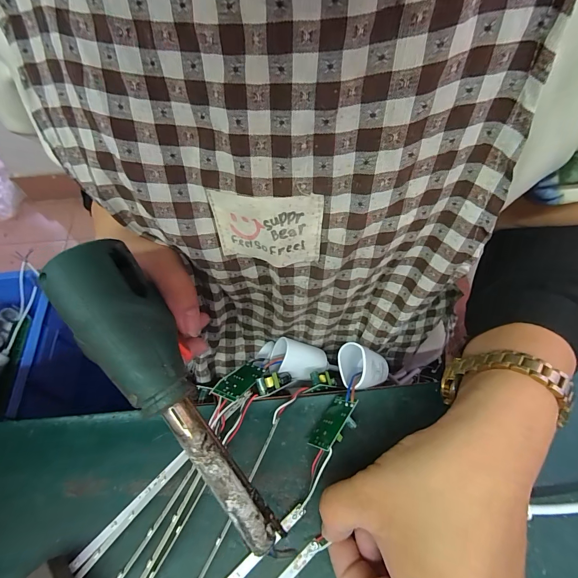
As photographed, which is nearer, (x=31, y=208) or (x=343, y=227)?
(x=343, y=227)

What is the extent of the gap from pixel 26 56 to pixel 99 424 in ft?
0.682

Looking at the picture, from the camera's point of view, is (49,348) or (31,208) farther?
(31,208)

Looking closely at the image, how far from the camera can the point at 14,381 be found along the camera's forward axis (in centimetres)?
55.0

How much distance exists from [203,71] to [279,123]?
36 millimetres

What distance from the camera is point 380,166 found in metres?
0.142

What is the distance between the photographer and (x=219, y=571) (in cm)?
16.9

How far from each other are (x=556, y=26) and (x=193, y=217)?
163mm

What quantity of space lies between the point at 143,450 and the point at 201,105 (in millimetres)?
201

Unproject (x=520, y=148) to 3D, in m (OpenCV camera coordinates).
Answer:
(0.099, -0.059, 0.143)

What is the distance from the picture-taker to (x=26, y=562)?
173 mm

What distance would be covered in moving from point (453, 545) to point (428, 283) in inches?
5.50

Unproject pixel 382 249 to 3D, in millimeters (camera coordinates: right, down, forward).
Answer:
(52, -21, 180)

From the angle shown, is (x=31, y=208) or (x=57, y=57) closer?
(x=57, y=57)

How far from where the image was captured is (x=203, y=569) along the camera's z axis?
0.168 m

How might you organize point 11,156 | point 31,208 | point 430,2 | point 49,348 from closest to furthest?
point 430,2 < point 49,348 < point 11,156 < point 31,208

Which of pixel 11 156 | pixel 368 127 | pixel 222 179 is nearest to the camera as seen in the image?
pixel 368 127

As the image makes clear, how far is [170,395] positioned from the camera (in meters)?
0.141

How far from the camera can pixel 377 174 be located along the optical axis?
0.144m

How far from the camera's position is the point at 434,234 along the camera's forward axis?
0.190 metres

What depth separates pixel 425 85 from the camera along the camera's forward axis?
12.5 cm

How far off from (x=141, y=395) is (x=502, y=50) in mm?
196

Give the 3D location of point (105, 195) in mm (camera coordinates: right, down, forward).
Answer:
(-100, -50, 181)
